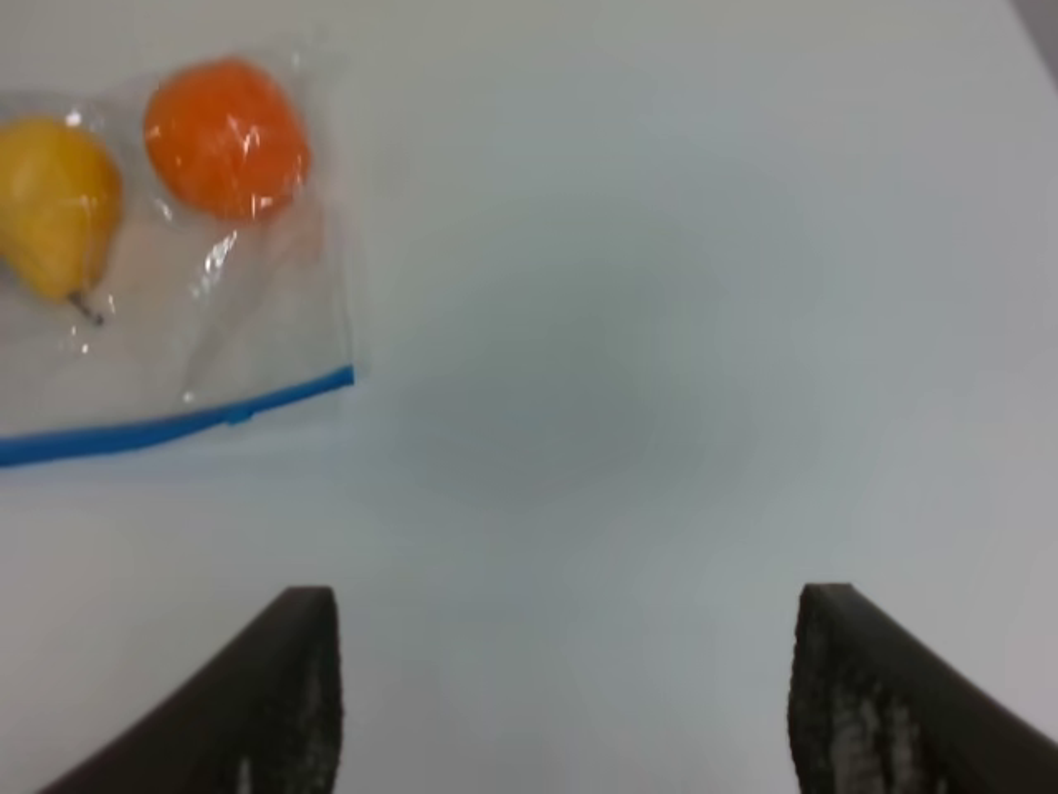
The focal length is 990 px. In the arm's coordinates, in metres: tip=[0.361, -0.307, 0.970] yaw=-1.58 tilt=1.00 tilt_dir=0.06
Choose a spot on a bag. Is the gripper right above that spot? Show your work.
Bag: at (184, 316)
Going straight down, the gripper lands: below the image
Gap right in the image ≈ -0.190 m
Gap up in the image ≈ 0.262 m
Image right, in the arm's axes = (cos(yaw), sin(yaw)) = (cos(-1.58), sin(-1.58)) = (-0.009, -1.000)
Image up, in the arm's axes = (-sin(yaw), cos(yaw)) = (1.000, -0.009)
Move = gap right × image right + gap up × image up = -0.190 × (-0.009, -1.000) + 0.262 × (1.000, -0.009) = (0.264, 0.188) m
Goal = tip + move = (0.361, -0.307) + (0.264, 0.188) = (0.625, -0.119) m
Length of the move = √(0.264² + 0.188²) = 0.324 m
Lined up (within 0.02 m)? 0.324 ≥ 0.02, so no
